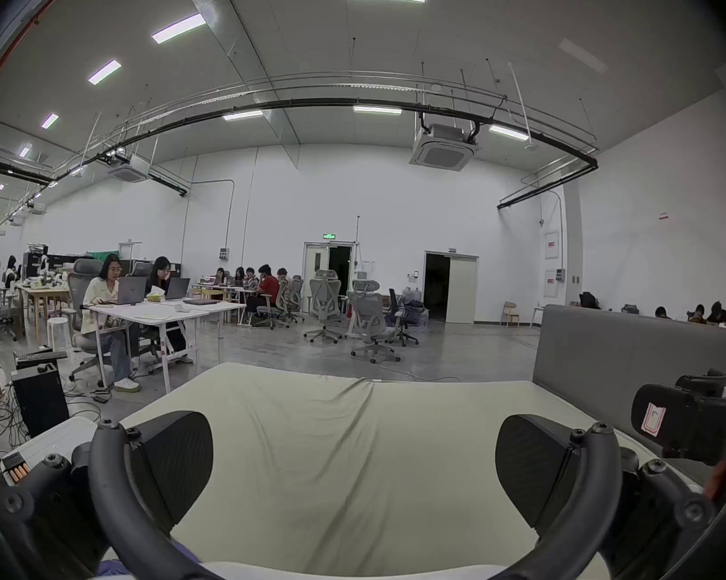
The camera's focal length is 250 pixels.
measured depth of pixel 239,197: 271.6 inches.
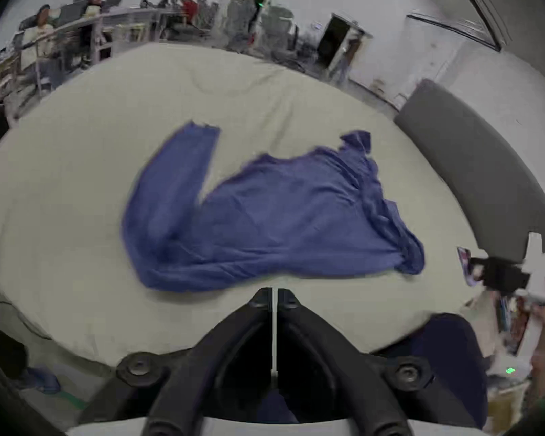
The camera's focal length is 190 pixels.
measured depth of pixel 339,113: 30.0 inches.
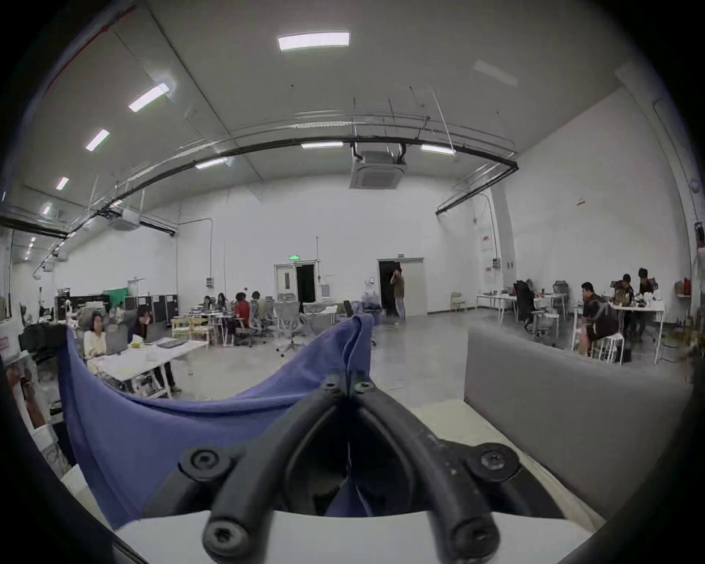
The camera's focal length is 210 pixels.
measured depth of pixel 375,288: 270.2 inches.
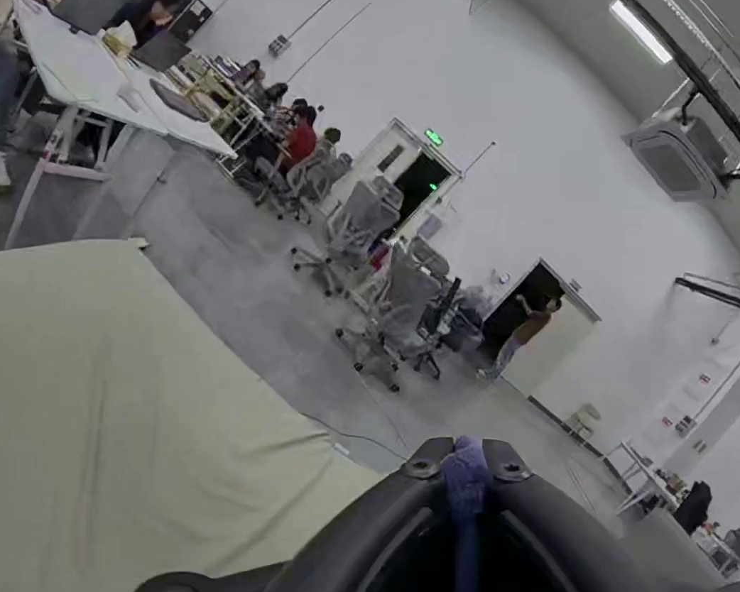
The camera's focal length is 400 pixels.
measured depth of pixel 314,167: 185.8 inches.
